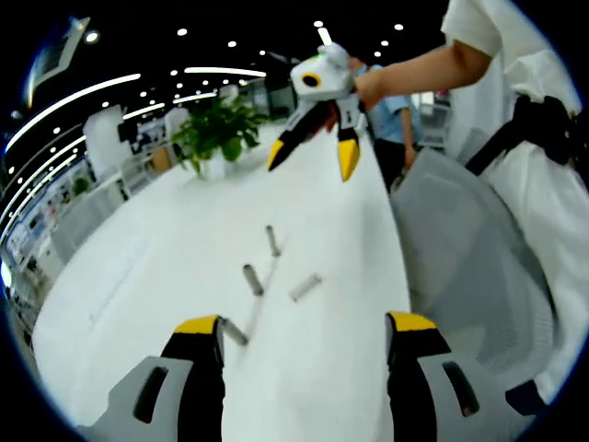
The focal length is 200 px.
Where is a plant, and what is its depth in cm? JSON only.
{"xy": [216, 133], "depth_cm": 55.6}
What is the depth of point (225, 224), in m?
0.422
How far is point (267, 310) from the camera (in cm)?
24.3
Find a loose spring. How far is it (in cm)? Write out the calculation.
Position in the image: (306, 286)
Edges: (291, 298), (319, 275)
Size in the image = sqrt((319 - 291)^2 + (298 - 275)^2) = 36 px
Physical size: about 5.2 cm
Depth = focal length * physical size / size in the image = 200 * 5.2 / 36 = 28.9 cm
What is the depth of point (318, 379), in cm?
16.2
